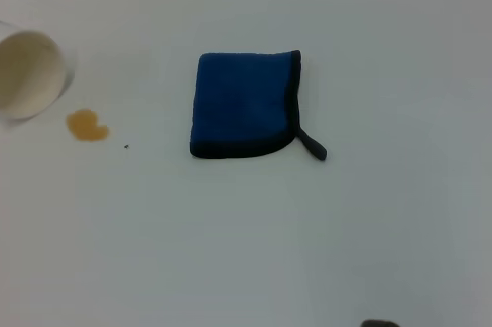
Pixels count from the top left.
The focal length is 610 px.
Question: Would the stain seen at [83, 126] sit on the right once the photo is rotated through 180 degrees?
1. yes 2. no
Answer: 1. yes

Question: If a waterline drawn on the image rose steadily from its bottom edge, which of the stain seen at [83, 126] or the cup seen at [11, 64] would it reach first?
1. the cup 2. the stain
Answer: 2. the stain

Question: With y measured downward from the top of the image, whose center has the lower y number, the stain seen at [83, 126] or the cup seen at [11, 64]?
1. the stain 2. the cup
Answer: 2. the cup

Question: If you pull the stain seen at [83, 126] toward the centre of the photo, on which side of it are you, right or left?
1. right 2. left
Answer: 1. right

